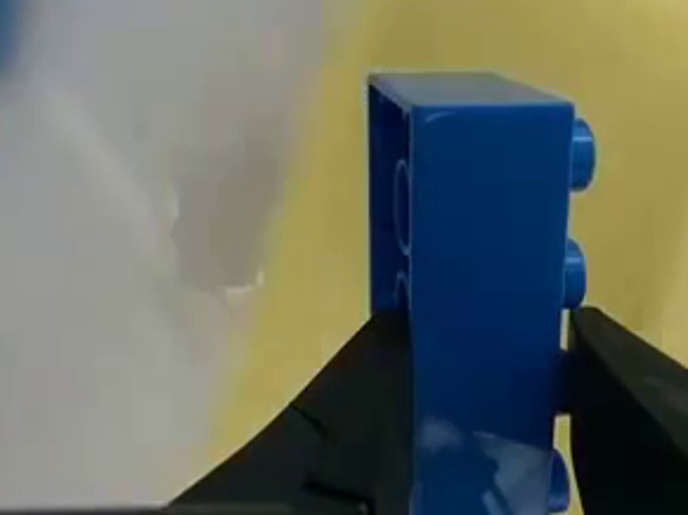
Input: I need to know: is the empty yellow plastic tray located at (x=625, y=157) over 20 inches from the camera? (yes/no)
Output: No
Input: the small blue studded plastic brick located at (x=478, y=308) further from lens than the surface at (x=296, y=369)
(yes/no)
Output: No
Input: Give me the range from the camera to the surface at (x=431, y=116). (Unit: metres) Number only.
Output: 0.091
